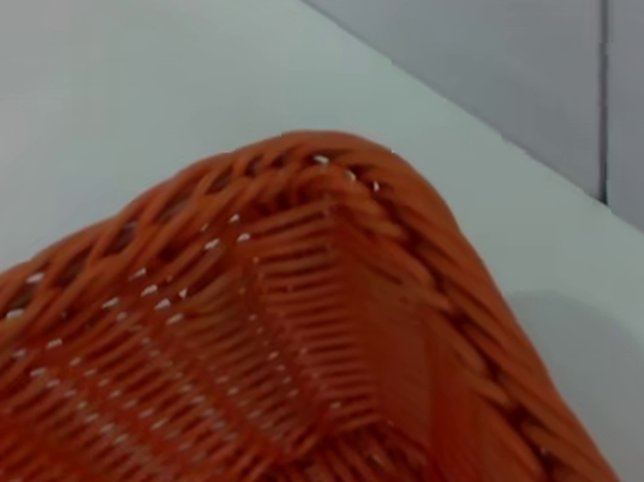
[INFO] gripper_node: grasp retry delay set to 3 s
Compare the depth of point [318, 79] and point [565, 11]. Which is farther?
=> Point [318, 79]
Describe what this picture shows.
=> A close-up view of the corner of a reddish-orange woven basket on a plain white surface, with a grey panelled surface in the upper right.
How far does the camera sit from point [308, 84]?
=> 0.405m
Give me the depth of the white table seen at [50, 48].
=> 0.446m
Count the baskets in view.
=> There is one basket.
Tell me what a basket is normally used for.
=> A basket is normally used for holding or carrying things.
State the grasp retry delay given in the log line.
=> 3 s
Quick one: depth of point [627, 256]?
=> 0.331m
